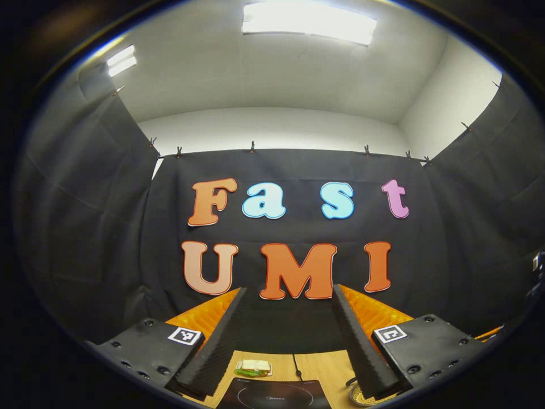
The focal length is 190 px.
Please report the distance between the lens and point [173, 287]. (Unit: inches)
30.6 inches or so.

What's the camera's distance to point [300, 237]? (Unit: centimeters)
It's about 82.1 centimeters away.

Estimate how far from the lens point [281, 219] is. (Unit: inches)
Estimated at 34.6 inches.

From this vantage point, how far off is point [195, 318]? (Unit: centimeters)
Somewhere near 8.3 centimeters.

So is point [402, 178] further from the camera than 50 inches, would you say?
No.

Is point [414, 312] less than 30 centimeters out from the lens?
No.

